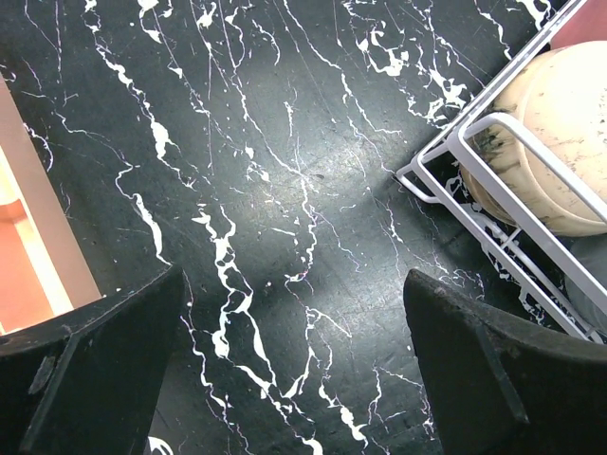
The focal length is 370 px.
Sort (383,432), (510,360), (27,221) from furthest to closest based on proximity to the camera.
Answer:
(383,432) > (27,221) > (510,360)

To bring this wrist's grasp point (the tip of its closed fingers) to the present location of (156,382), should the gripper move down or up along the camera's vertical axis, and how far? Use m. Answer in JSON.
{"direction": "down", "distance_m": 0.031}

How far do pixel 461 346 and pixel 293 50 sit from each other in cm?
26.1

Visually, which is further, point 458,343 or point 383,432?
point 383,432

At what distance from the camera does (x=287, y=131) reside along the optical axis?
0.287 metres

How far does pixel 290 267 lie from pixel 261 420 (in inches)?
4.59

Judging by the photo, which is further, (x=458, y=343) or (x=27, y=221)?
(x=27, y=221)

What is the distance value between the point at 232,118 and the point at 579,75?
0.699ft

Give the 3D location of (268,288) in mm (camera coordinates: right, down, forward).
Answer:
(-21, 44, 281)

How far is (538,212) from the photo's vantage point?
187mm

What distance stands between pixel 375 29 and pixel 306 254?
0.186 metres

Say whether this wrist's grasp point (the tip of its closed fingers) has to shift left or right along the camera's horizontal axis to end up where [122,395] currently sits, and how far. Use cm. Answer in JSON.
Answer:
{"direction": "left", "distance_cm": 4.5}

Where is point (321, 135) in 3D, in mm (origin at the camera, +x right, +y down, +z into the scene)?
(19, -73, 288)

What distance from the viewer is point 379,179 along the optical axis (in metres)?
0.289

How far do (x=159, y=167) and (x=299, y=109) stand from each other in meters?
0.115

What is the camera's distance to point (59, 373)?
2.85 inches

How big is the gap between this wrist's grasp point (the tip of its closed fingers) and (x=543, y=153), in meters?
0.116

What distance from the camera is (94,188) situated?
0.277 m

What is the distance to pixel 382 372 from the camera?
0.933 feet

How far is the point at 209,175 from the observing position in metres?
0.282

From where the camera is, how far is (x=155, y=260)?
0.277 m

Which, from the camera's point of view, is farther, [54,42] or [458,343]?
[54,42]

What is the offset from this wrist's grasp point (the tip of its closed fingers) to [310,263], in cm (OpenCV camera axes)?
(1.2, 0.7, 13.5)

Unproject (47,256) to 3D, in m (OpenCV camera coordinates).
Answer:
(-0.157, 0.017, 0.232)

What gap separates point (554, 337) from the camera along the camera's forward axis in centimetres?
8.0

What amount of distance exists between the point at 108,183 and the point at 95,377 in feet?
0.738

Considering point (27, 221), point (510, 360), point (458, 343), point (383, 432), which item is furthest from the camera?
point (383, 432)
